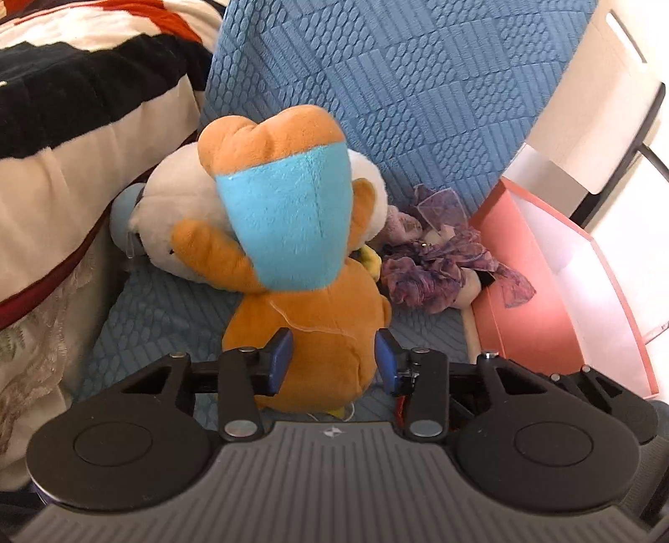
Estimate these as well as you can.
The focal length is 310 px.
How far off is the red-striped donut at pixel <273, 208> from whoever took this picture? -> I can't see the red-striped donut here.
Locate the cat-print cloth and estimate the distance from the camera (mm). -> There isn't a cat-print cloth in this view.
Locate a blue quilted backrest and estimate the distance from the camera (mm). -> <397, 84>, 276mm
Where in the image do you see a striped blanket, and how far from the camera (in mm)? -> <84, 125>, 152mm
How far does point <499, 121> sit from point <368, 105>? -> About 150mm, straight-line.
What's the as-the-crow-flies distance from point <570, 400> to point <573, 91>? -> 467mm or so.
